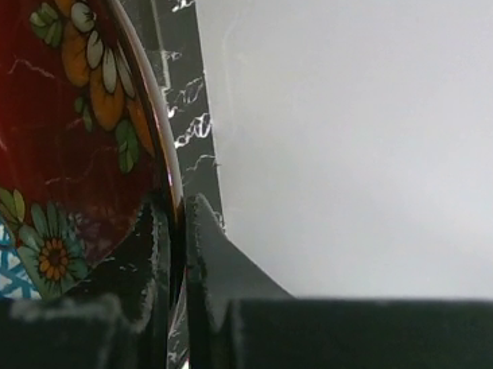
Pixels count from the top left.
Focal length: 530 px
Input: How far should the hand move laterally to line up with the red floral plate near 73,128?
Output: Left 3.7 cm.
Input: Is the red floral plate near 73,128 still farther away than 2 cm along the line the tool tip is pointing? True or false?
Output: True.
